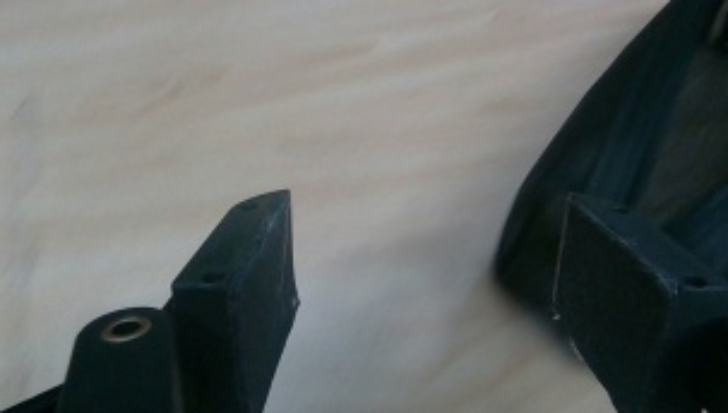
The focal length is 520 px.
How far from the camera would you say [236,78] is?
24.2cm

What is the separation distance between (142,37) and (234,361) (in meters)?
0.23

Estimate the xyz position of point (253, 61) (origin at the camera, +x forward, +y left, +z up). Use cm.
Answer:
(24.8, 5.2, 6.8)

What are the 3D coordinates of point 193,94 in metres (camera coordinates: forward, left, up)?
(0.235, 0.076, 0.050)

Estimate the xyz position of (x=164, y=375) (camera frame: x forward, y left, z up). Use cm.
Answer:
(6.2, 2.4, -2.0)

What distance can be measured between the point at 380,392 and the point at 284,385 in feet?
0.10

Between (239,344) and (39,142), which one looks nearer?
(239,344)

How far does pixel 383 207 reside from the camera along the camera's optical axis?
201mm

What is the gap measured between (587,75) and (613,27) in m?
0.04

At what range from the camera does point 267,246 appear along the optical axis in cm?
8.8

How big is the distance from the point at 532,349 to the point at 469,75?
132 mm

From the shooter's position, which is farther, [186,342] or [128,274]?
[128,274]

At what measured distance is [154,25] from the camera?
0.26m

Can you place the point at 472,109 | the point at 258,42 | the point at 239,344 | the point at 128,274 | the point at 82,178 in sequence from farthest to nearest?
the point at 258,42
the point at 472,109
the point at 82,178
the point at 128,274
the point at 239,344

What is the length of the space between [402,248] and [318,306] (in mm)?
37

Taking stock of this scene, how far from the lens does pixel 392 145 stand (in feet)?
0.72

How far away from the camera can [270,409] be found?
0.16 meters

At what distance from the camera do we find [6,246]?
192 millimetres

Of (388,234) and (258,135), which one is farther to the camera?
(258,135)

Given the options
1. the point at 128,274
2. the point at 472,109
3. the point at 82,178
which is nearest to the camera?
the point at 128,274

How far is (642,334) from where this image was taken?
0.246 ft

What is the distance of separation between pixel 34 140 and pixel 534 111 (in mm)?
214

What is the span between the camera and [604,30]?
0.873 feet
